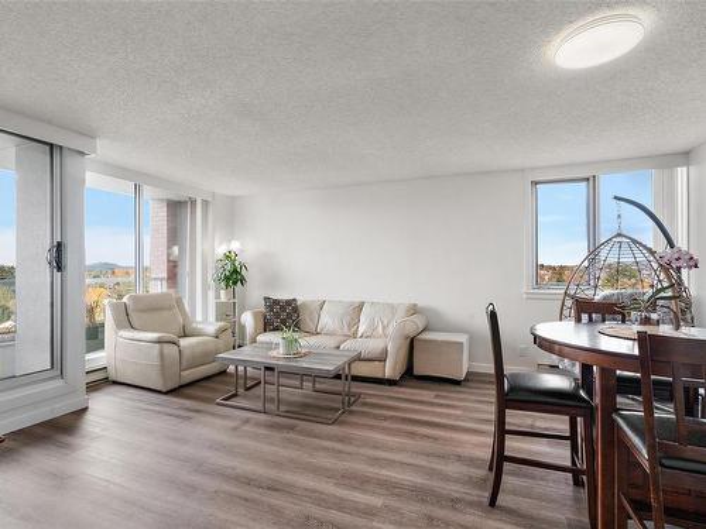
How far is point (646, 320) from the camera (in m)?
2.078
